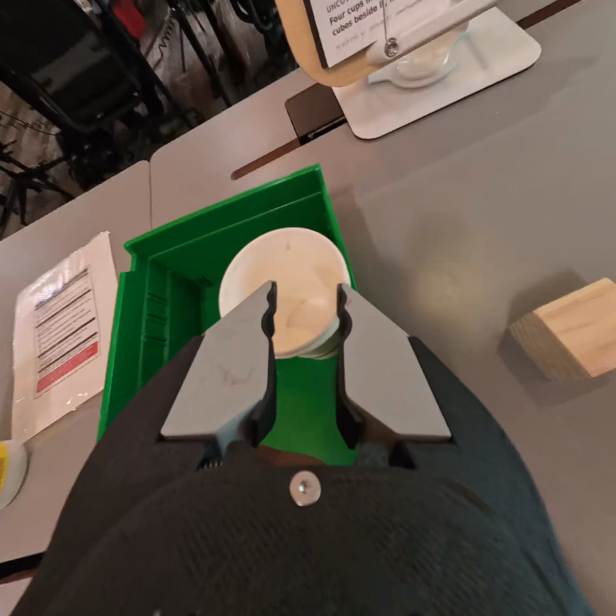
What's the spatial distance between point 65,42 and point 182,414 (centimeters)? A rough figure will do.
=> 206
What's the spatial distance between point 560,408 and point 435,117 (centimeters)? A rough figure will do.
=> 34
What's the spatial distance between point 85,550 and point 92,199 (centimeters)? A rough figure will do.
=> 66
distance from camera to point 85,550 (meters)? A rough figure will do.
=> 0.04
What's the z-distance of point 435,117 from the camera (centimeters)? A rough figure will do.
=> 32
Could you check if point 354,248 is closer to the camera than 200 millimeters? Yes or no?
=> no
